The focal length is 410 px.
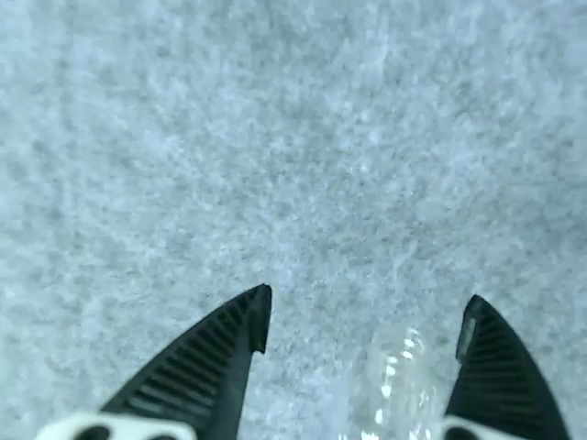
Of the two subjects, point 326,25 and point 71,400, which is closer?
point 326,25

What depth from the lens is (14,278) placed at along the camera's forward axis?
0.144 meters

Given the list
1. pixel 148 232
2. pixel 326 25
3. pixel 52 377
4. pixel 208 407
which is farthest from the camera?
pixel 52 377

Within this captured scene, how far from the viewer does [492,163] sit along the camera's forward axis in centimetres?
12.3

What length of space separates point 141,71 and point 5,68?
0.128ft

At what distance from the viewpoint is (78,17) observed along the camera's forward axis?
0.109m

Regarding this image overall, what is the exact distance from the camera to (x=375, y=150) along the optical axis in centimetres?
12.2

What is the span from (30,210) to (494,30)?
0.483ft

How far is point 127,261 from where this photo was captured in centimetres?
14.0

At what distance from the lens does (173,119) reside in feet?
0.393

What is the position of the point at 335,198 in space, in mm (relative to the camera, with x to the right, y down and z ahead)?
(10, -7, 129)

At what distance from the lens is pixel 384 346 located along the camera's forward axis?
0.152 meters

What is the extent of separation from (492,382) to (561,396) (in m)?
0.100

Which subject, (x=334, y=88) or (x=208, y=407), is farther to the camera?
(x=334, y=88)

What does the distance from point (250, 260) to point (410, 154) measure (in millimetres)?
62

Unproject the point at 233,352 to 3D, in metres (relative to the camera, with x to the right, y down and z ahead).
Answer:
(-0.017, 0.031, 0.098)

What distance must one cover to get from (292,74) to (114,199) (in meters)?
0.068

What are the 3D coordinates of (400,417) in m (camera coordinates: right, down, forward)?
(0.039, 0.079, 0.166)

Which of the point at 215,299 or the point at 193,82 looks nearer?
the point at 193,82

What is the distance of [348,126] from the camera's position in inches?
4.70

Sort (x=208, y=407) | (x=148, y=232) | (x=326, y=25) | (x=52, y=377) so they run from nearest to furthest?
1. (x=208, y=407)
2. (x=326, y=25)
3. (x=148, y=232)
4. (x=52, y=377)

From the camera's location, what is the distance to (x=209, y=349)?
9.7cm

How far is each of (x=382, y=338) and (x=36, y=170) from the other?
128mm
